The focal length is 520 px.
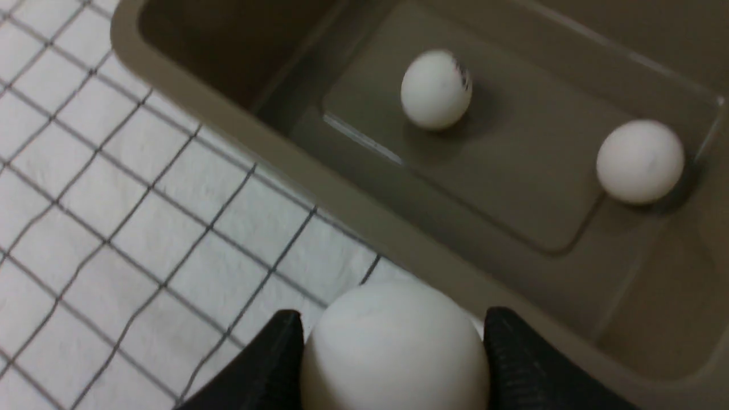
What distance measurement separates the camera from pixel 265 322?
0.280 metres

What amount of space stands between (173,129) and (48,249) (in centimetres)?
10.3

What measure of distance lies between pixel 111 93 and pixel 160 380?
19.6 centimetres

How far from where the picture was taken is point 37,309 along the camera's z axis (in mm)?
298

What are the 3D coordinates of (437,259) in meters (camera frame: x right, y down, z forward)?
(0.023, 0.017, 0.190)

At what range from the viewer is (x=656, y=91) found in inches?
12.00

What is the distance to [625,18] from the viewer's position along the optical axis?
0.990ft

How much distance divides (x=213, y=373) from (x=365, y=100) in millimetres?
181

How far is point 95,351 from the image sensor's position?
285 millimetres

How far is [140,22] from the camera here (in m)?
0.252

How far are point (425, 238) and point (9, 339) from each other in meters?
0.256

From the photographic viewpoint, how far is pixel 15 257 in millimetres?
312

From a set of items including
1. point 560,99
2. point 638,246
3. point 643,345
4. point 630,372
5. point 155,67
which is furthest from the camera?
point 560,99

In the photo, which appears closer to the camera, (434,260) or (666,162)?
(434,260)

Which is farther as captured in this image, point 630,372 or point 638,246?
point 638,246

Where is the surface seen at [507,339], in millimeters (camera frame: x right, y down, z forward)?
(25, 24, 98)

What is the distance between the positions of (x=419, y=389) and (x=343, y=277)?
190 mm

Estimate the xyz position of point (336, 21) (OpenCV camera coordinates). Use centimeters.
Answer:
(-2.6, -12.9, 34.8)

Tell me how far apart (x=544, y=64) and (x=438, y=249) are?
0.604 ft

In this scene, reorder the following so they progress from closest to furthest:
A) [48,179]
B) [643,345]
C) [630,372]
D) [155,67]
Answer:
[630,372] → [643,345] → [155,67] → [48,179]

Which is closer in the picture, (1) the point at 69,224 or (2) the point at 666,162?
(2) the point at 666,162

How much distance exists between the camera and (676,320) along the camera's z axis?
206mm

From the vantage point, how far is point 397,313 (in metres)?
0.104
